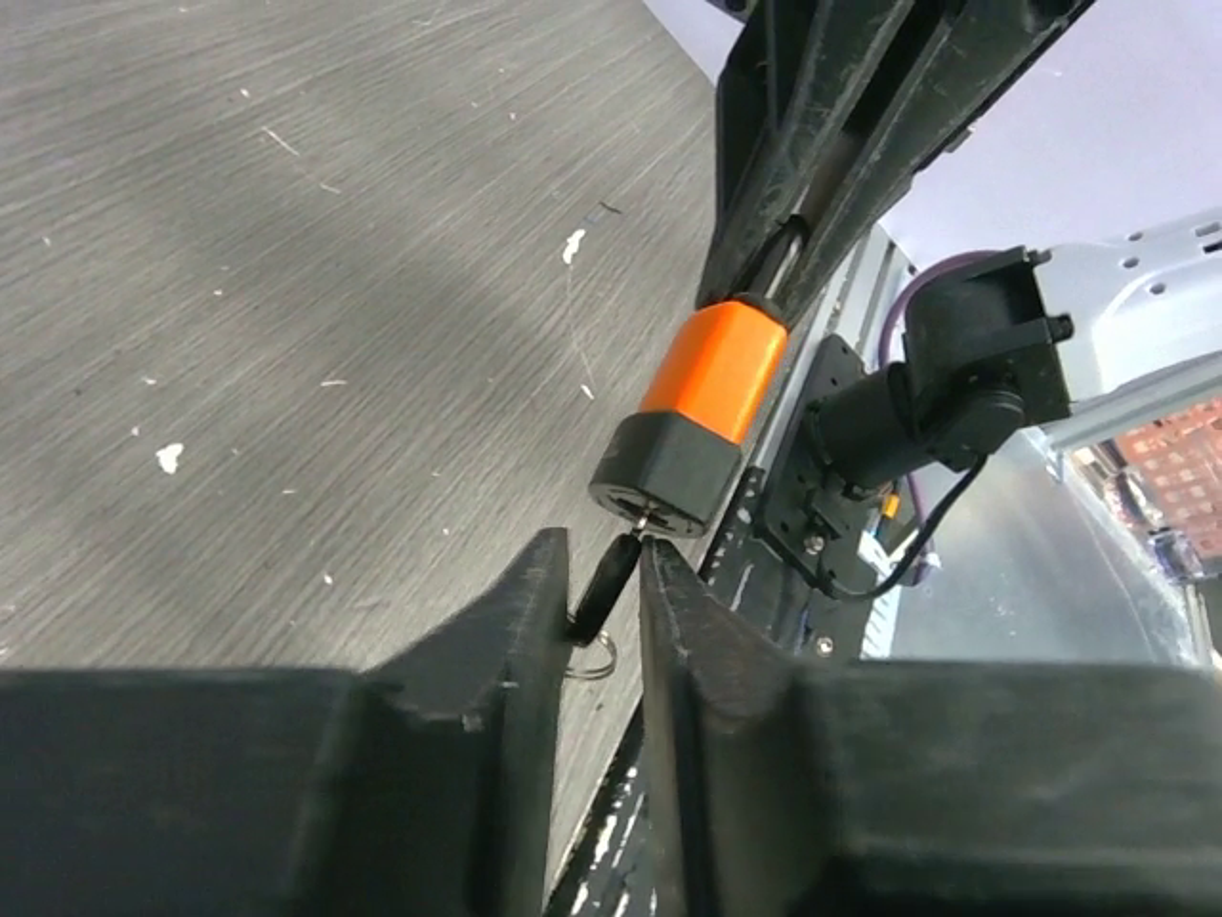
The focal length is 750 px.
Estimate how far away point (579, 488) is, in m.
0.34
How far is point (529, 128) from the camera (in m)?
0.42
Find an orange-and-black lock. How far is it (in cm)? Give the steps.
Location: (663, 476)
Edge pixels: (641, 521), (750, 304)
Size in pixels = √((750 − 641)² + (521 − 304)²) = 243 px
Actual size ≈ 4.5 cm
Depth = focal length × actual size ÷ size in pixels = 750 × 4.5 ÷ 243 = 13.9 cm
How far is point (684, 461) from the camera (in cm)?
12.8
